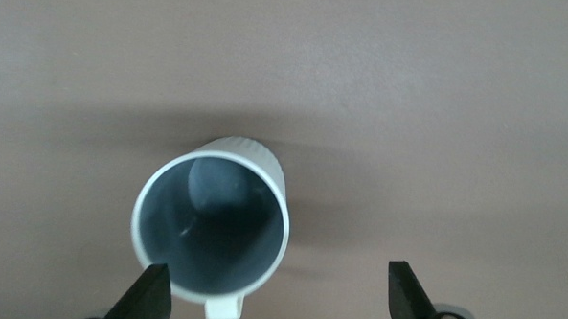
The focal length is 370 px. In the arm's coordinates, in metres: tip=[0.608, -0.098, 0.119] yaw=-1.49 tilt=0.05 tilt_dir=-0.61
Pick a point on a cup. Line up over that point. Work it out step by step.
Cup: at (213, 230)
Going straight down, the gripper lands at: (282, 232)
Offset right in the image ≈ -0.053 m
Offset up in the image ≈ -0.021 m
Image right, in the arm's axes = (cos(yaw), sin(yaw)) = (cos(-1.49), sin(-1.49)) = (0.081, -0.997)
Image up, in the arm's axes = (-sin(yaw), cos(yaw)) = (0.997, 0.081)
Move = offset right × image right + offset up × image up = -0.053 × (0.081, -0.997) + (-0.021) × (0.997, 0.081) = (-0.025, 0.051) m
Target = tip + move = (0.608, -0.098) + (-0.025, 0.051) = (0.583, -0.047) m
Distance to move = √((-0.025)² + 0.051²) = 0.057 m
Lined up already (within 0.02 m)? 0.057 ≥ 0.02, so no
